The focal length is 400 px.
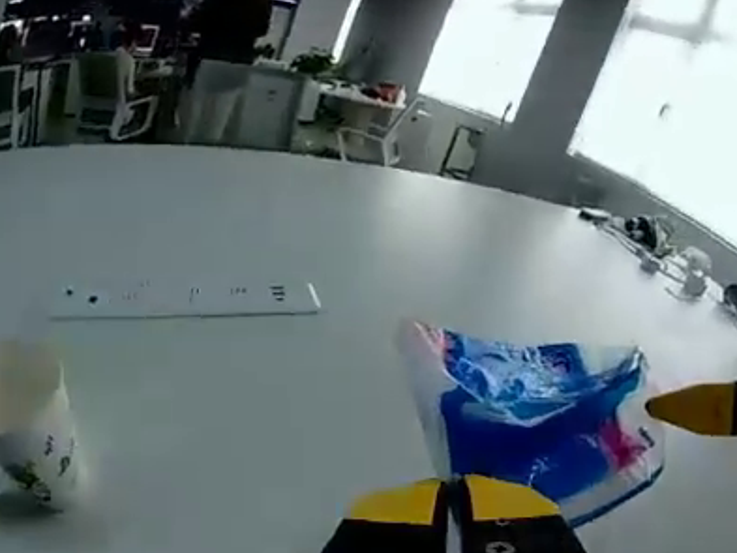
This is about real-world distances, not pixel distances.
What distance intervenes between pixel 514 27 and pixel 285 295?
11.933ft

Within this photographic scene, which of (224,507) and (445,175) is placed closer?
(224,507)

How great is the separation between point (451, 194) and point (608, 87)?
6.817ft

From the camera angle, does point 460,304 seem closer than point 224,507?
No

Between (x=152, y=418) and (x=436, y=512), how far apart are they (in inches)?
9.07

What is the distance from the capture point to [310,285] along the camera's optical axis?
1.406ft

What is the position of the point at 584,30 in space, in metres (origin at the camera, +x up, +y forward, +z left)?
(1.854, 2.170, -1.441)

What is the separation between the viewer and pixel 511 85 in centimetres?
297.5

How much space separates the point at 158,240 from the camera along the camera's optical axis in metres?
0.434

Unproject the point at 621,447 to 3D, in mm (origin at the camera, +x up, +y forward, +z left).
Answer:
(-79, 142, -113)

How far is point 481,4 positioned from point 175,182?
13.287ft

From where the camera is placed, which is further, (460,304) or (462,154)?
(462,154)

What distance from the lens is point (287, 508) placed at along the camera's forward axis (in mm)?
206

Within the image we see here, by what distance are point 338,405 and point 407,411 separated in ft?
0.182

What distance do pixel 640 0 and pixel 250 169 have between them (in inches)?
110.77

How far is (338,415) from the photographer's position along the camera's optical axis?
0.283 metres

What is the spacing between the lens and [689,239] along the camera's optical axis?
1.621 m

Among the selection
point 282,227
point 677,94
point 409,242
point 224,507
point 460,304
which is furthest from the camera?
point 677,94

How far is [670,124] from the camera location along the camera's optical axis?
1703 mm

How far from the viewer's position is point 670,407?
0.140 meters

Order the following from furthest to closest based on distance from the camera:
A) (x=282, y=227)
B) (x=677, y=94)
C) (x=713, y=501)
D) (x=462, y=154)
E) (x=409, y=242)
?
(x=462, y=154)
(x=677, y=94)
(x=409, y=242)
(x=282, y=227)
(x=713, y=501)

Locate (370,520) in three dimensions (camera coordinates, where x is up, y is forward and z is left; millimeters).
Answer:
(-58, 83, 2)

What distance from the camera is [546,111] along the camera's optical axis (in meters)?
2.539
